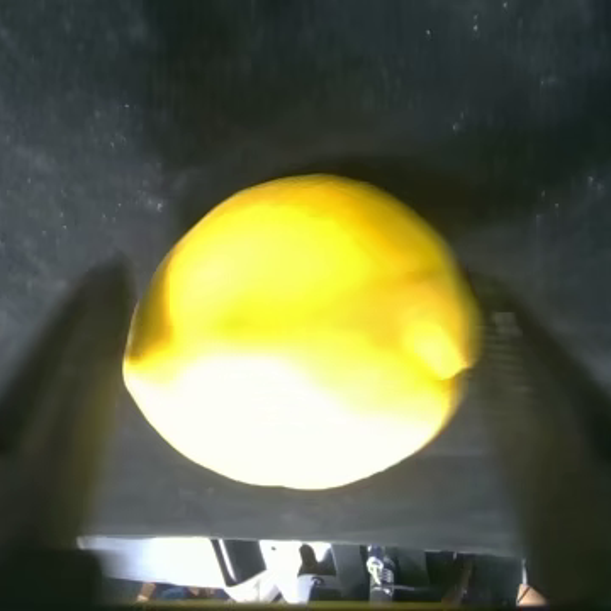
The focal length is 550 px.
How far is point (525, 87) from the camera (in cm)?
9.7
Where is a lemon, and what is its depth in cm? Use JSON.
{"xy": [302, 341], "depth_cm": 9.5}
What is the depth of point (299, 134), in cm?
11.0
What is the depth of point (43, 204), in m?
0.135
